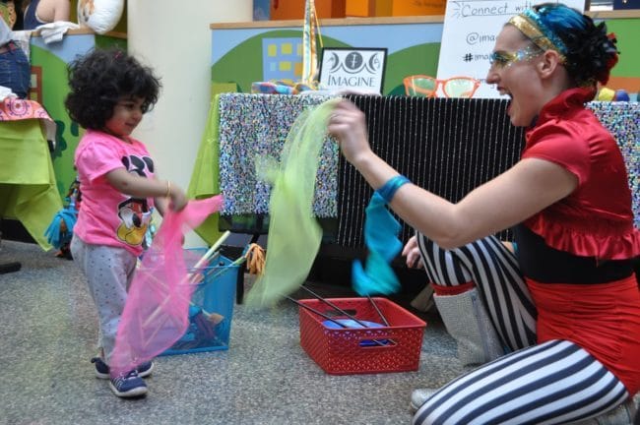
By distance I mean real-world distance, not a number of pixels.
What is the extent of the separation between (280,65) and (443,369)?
180 cm

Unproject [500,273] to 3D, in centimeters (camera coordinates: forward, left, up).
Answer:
(143, -40, -13)

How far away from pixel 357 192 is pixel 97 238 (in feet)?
3.04

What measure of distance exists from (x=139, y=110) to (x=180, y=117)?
161cm

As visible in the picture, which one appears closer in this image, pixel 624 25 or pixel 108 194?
pixel 108 194

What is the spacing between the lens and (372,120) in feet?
7.45

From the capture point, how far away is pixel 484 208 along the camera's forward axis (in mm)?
1087

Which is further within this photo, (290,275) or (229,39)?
(229,39)

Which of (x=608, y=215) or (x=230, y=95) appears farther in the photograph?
(x=230, y=95)

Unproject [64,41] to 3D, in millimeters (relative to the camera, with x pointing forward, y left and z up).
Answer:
(3805, 1486, 993)

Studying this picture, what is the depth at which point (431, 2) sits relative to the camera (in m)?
5.26

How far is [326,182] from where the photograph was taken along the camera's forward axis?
2.36m

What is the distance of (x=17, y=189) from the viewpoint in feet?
11.2

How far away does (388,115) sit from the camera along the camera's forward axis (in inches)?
88.4

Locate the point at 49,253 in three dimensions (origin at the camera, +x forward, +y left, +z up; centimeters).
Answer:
(366, 151, -23)

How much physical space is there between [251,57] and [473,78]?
3.87ft

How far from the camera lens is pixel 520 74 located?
125 cm

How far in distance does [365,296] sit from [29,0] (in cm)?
349

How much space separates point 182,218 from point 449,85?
4.27 ft

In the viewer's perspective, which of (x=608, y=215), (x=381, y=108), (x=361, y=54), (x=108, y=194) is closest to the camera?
(x=608, y=215)

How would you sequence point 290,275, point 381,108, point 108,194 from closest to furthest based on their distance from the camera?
point 290,275 < point 108,194 < point 381,108

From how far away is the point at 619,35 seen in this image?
251 centimetres

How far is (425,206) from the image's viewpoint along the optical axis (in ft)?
3.64
